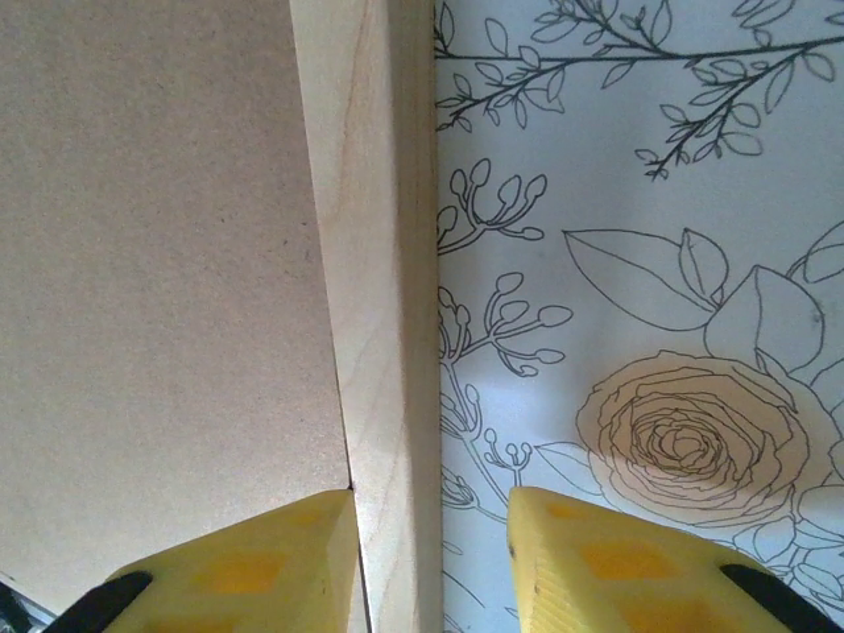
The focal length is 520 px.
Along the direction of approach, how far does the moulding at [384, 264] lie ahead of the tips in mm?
Something like 11 mm.

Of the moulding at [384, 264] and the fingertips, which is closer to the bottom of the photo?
The fingertips are nearer the bottom of the photo than the moulding at [384, 264].

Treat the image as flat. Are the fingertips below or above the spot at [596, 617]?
The fingertips appear above the spot at [596, 617] in the image.

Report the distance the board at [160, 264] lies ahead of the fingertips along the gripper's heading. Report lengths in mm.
50 mm.

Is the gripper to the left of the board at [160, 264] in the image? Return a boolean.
False

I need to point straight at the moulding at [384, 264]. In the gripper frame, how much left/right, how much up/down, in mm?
Shift 8 mm to the left and 44 mm up.

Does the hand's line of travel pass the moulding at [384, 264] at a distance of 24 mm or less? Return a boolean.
False

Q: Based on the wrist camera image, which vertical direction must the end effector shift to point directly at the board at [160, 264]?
The answer is up.

